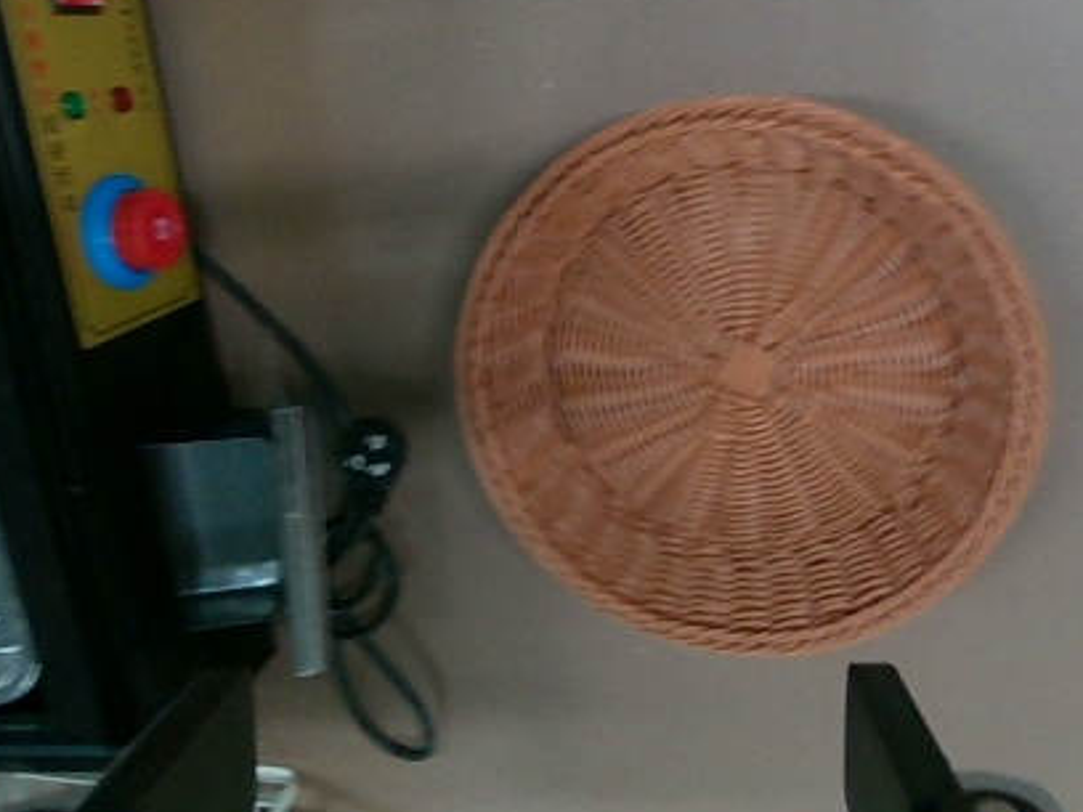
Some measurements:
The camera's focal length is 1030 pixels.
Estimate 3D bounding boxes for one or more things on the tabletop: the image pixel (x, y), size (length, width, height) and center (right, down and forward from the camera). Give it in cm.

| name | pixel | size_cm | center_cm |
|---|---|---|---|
| round wicker basket | [749, 375] | [28.2, 27.9, 5.4] | [10.4, -1.5, 52.6] |

